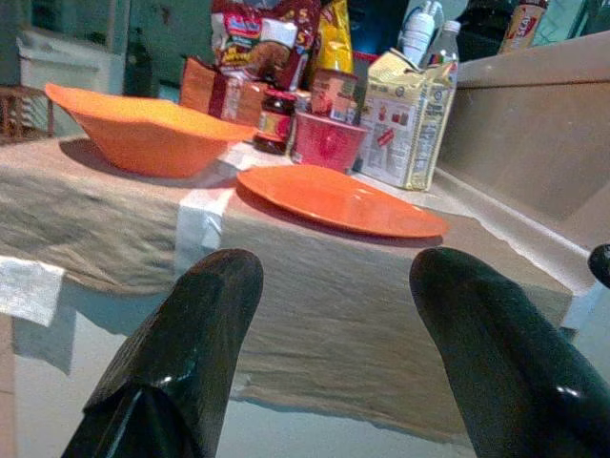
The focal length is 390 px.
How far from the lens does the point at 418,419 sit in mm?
413

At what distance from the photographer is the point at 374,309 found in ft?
1.174

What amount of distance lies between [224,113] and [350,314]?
18.92 inches

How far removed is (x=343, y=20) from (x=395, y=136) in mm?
229

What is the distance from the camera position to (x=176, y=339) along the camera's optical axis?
0.061 meters

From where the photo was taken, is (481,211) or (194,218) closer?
(194,218)

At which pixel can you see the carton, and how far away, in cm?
(413, 118), 60.8 cm

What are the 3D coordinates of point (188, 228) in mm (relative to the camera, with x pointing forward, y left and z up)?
(331, 105, -1)

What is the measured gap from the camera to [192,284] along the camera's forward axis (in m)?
0.076

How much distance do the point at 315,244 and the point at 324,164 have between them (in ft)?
1.002

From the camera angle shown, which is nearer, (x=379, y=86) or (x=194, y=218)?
(x=194, y=218)

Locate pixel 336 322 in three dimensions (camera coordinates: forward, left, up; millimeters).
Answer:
(366, -25, -91)

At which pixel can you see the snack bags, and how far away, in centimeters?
(272,42), 65.6 centimeters

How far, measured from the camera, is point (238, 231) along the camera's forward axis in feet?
1.091

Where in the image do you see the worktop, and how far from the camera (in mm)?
(315, 278), 348 mm

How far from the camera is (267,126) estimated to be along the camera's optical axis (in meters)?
0.661

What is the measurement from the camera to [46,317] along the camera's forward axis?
0.340 m

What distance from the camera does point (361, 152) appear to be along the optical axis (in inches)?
27.79

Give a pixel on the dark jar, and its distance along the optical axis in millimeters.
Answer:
(275, 122), 658 millimeters

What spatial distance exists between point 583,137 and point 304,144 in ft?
1.214

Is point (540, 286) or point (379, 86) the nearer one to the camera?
point (540, 286)
